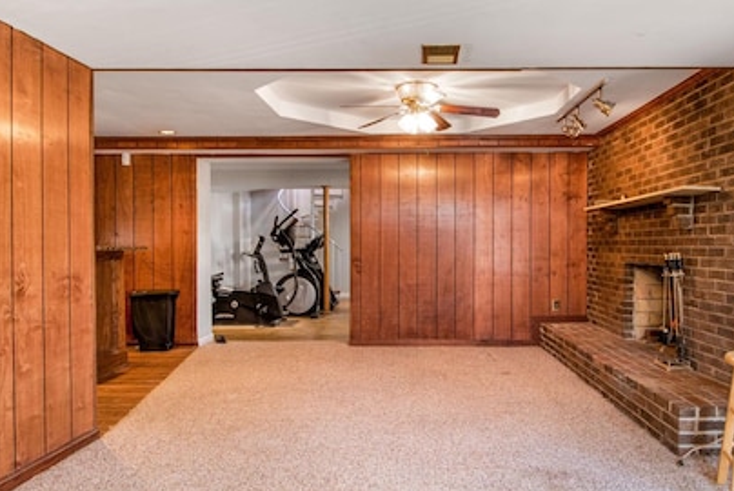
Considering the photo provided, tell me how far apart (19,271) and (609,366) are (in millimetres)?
3665

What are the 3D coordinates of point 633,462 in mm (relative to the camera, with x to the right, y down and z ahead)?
(1399, 1139, 2575)

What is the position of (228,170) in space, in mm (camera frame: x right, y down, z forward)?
(-2239, -1228, 8804)

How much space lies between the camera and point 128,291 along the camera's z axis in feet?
20.4

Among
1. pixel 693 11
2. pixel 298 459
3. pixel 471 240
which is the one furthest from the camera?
pixel 471 240

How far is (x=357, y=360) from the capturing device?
514cm

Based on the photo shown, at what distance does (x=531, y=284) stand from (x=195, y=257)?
12.7ft

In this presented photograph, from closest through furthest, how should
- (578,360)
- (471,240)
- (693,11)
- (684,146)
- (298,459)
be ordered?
(693,11)
(298,459)
(684,146)
(578,360)
(471,240)

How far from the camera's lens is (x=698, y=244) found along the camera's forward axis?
3.42m

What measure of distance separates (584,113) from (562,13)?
2415 millimetres

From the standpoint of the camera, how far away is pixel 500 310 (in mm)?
5747

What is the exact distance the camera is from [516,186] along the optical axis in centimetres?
576

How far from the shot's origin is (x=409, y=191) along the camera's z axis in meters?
5.87

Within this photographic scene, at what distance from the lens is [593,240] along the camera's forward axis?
5.48 metres

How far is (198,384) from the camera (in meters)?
4.40

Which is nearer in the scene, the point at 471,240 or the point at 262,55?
the point at 262,55

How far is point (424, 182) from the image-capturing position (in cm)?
585

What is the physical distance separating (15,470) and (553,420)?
9.64 feet

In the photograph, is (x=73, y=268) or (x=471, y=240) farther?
(x=471, y=240)

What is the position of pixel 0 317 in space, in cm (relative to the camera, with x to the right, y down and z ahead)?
(-167, 34, 255)

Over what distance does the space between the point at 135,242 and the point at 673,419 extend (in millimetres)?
5787

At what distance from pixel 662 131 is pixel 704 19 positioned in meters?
1.83

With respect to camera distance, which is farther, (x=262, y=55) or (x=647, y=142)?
(x=647, y=142)
